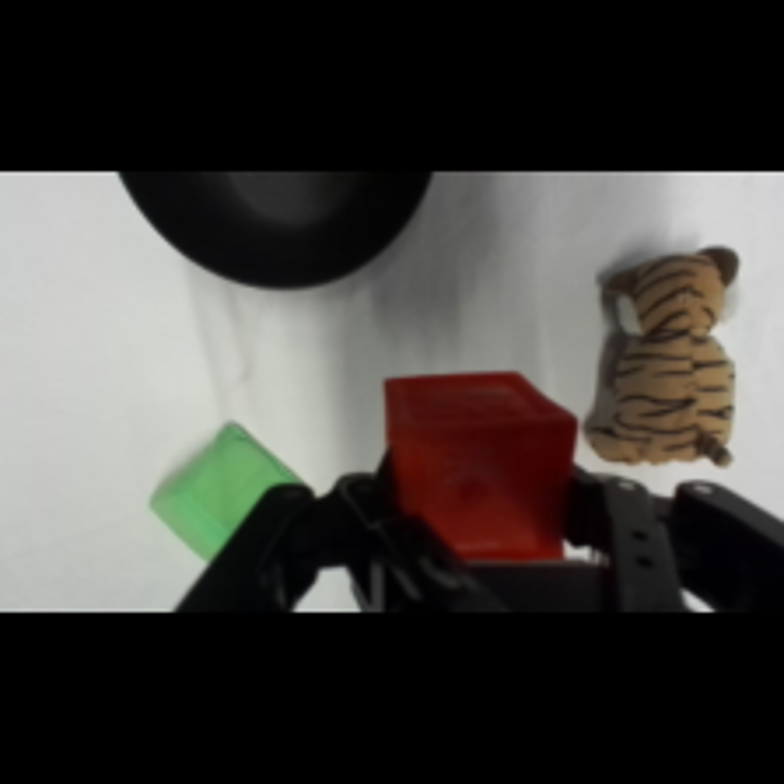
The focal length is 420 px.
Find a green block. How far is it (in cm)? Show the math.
Location: (215, 495)
Opposite edges: (180, 533), (267, 452)
Size in the image = √((267 - 180)² + (533 - 452)²) = 119 px
True size ≈ 8.5 cm
Distance from the camera = focal length · true size / size in the image = 420 · 8.5 / 119 = 30.0 cm
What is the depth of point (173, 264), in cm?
29.5
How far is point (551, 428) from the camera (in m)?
0.121
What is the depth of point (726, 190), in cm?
28.2
